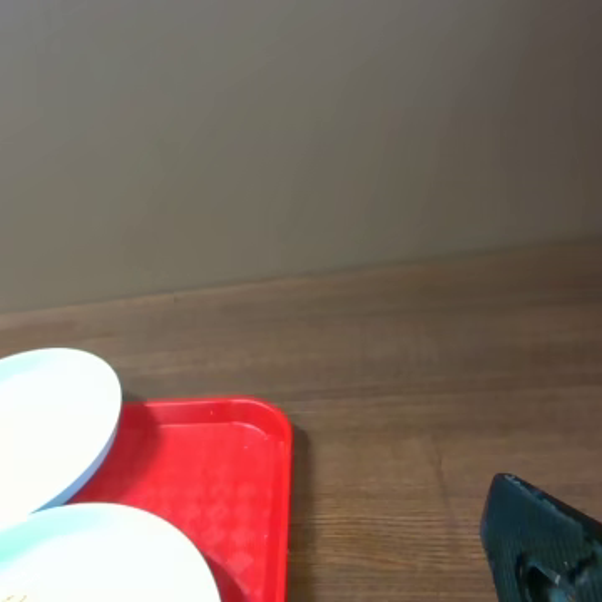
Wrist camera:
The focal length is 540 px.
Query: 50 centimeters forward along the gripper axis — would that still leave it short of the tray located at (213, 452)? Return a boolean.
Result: false
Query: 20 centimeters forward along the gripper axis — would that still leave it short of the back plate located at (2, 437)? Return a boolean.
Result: true
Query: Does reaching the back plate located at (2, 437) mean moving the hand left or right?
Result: left
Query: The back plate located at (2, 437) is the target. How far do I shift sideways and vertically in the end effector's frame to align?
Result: 17.2 centimeters left; 20.0 centimeters down
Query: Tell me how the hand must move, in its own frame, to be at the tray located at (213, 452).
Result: 0.8 centimeters left; 17.9 centimeters down; 22.3 centimeters forward
